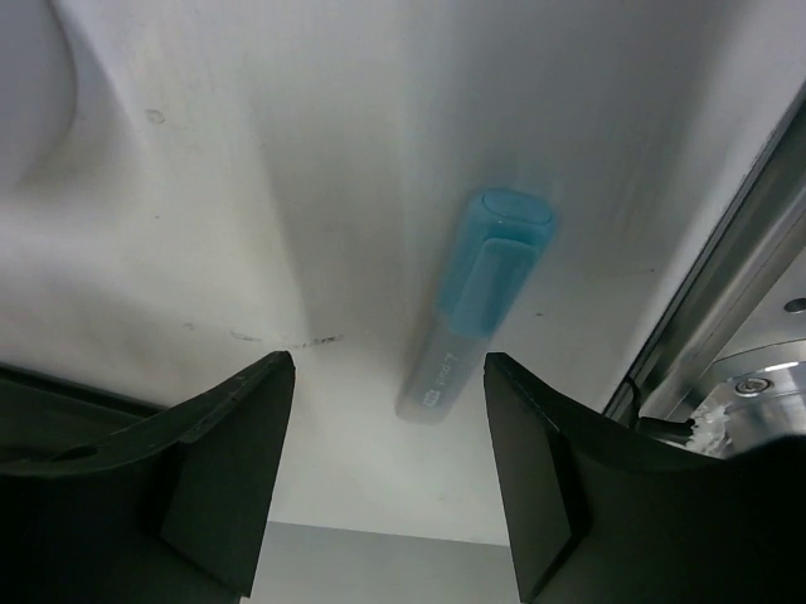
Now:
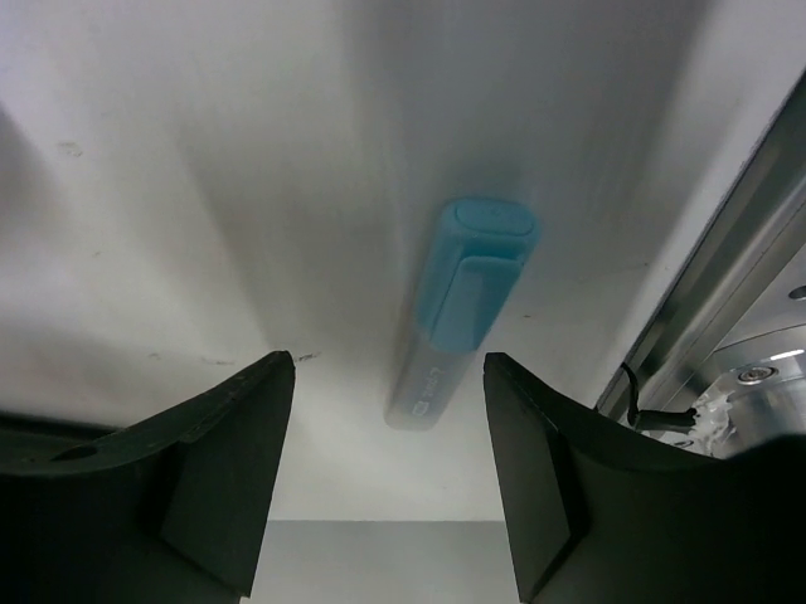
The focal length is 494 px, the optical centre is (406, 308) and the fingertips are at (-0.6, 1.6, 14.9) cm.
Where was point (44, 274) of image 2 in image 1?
[107, 235]
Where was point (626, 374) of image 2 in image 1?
[631, 389]
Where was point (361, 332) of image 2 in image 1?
[383, 316]
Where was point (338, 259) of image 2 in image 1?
[371, 239]
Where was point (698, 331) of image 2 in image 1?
[699, 345]
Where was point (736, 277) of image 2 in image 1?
[736, 289]
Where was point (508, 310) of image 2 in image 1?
[522, 303]
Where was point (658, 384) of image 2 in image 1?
[660, 397]
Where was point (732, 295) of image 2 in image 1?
[732, 307]
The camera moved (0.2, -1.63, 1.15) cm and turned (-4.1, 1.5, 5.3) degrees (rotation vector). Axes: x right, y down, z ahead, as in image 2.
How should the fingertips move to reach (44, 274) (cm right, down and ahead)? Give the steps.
Match in image 1: (107, 235)
Lens distortion: small
Without the rotation = (107, 235) rotated by (4.1, -1.5, -5.3) degrees = (78, 226)
Parallax in y = 226 − 274 = -48 px
Pixels from centre = 226 − 308 = -82 px
Depth = (focal length × move down − pixels from centre × move ahead) / parallax = (494 × (-1.63) − (-82) × 1.15) / (-48) = (-805.22 − (-94.3)) / (-48) = -710.92 / (-48) = 14.8 cm
Right of the camera ≈ -11.0 cm
Down from the camera ≈ -1.0 cm
Offset = (right, down, depth) − fingertips = (-11.0, -1.0, 14.8) − (-0.6, 1.6, 14.9) = (-10.4, -2.6, -0.1) cm
Between the fingers? no
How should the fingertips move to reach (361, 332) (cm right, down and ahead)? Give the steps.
Match in image 1: (383, 316)
Lens distortion: small
Without the rotation = (383, 316) rotated by (4.1, -1.5, -5.3) degrees = (369, 283)
Parallax in y = 283 − 332 = -49 px
Pixels from centre = 283 − 308 = -25 px
Depth = (focal length × move down − pixels from centre × move ahead) / parallax = (494 × (-1.63) − (-25) × 1.15) / (-49) = (-805.22 − (-28.75)) / (-49) = -776.47 / (-49) = 15.8 cm
Right of the camera = (x − centre x) × depth / focal length = (361 − 406) × 15.8 / 494 = -1.4 cm
Down from the camera = (y − centre y) × depth / focal length = (332 − 308) × 15.8 / 494 = 0.8 cm
Offset = (right, down, depth) − fingertips = (-1.4, 0.8, 15.8) − (-0.6, 1.6, 14.9) = (-0.8, -0.8, 0.9) cm
Between the fingers? maybe
